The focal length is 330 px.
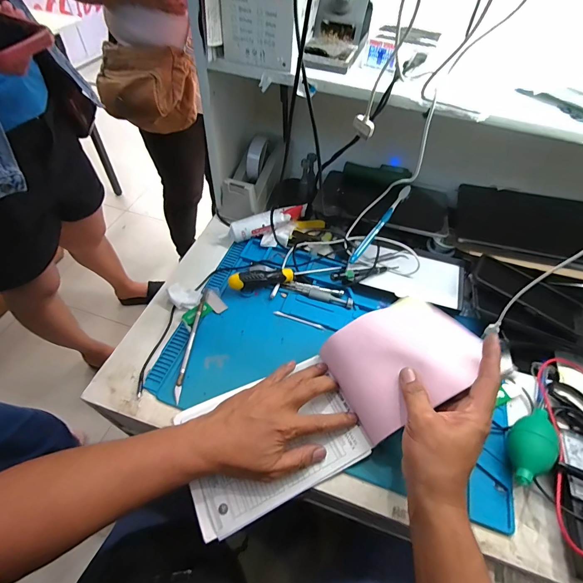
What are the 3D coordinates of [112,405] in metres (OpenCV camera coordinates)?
(-0.235, 0.150, 0.432)

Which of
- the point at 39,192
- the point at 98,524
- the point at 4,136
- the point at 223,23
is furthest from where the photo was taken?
the point at 39,192

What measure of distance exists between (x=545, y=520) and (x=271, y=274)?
46.3cm

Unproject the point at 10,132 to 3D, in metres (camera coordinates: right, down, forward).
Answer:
(-0.465, -0.263, 0.545)

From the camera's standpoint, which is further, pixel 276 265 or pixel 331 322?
pixel 276 265

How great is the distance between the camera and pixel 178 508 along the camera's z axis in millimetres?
511

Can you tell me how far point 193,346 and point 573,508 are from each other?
491 mm

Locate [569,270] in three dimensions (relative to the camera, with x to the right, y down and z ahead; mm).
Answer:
(463, -34, 548)

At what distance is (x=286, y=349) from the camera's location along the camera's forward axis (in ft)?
1.612

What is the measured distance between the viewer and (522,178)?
62.6cm

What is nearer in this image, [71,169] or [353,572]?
[353,572]

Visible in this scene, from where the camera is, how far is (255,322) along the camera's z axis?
0.518 meters

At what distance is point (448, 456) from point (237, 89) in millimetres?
607

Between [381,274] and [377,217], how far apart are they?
0.099 metres

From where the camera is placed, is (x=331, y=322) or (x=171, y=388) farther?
(x=331, y=322)

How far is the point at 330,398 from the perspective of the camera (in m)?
0.444

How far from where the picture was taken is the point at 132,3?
2.376ft

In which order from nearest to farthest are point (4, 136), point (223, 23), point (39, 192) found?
point (223, 23) → point (4, 136) → point (39, 192)

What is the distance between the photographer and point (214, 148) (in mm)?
566

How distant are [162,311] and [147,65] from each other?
0.692 m

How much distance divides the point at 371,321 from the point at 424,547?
23.0cm

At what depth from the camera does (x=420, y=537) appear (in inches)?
11.94

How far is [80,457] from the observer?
1.109ft
